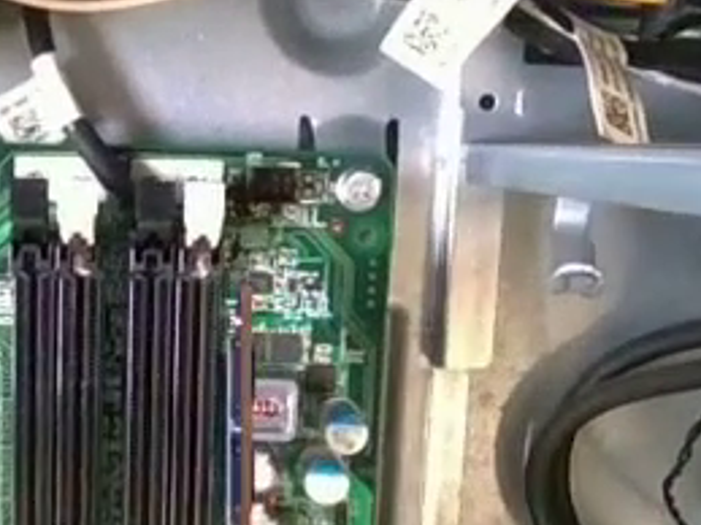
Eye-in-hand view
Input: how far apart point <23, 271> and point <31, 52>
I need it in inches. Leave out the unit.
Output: 1.5
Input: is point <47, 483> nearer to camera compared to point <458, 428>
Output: yes
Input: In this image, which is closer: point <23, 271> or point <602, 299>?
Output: point <23, 271>
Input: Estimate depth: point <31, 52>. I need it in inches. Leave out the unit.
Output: 7.2
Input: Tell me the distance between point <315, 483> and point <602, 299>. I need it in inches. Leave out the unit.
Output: 2.8
